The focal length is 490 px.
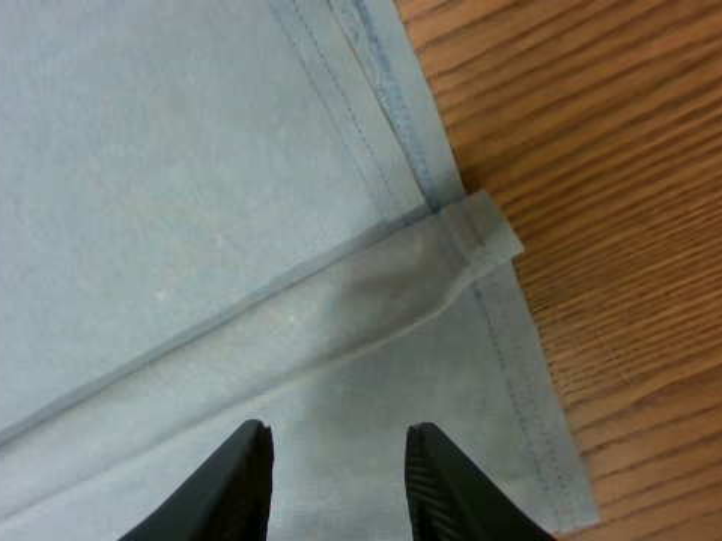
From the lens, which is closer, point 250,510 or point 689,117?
point 250,510

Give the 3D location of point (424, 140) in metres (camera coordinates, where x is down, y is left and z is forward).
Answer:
(-0.042, -0.020, 0.157)

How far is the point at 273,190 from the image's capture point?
0.165m

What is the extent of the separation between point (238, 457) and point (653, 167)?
147mm

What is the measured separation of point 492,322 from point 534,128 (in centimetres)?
6.5

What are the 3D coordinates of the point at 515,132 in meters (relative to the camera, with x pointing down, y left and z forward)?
(-0.043, -0.048, 0.154)

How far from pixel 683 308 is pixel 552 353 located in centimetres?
4.3

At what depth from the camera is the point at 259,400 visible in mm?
187

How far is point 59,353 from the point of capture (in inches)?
7.49

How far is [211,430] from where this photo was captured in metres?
0.193

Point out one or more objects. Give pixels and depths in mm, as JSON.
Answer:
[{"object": "hem", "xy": [485, 239], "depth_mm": 163}]

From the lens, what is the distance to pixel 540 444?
182 millimetres

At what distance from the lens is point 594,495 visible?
0.608 ft

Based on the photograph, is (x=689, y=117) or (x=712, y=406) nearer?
(x=689, y=117)

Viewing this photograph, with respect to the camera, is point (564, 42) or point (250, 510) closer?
point (250, 510)

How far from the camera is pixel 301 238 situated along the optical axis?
0.554ft

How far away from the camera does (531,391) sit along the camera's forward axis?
6.95 inches

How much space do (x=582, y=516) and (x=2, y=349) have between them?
0.786 ft
